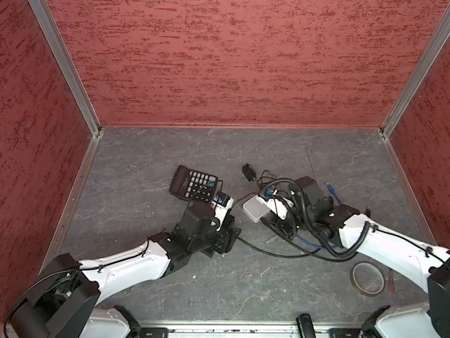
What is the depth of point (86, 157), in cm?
120.7
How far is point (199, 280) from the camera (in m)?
0.857
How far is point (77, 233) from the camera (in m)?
0.951
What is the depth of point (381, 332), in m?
0.639
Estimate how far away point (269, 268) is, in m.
0.881
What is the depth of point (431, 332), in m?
0.522
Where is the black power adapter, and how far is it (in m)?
(247, 171), 1.062 m
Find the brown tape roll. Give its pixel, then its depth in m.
(368, 279), 0.862 m
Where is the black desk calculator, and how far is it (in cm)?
(187, 183), 103.7 cm
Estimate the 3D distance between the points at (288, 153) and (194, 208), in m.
0.582
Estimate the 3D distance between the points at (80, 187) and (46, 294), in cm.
67.5
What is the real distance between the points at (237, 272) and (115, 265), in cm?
44.7
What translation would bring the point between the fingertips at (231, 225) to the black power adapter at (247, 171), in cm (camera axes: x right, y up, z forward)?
6.0, 14.7, 19.3
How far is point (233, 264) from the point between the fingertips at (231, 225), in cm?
11.9
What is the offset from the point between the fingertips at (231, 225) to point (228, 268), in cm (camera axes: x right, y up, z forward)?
-0.7, -12.4, 1.0
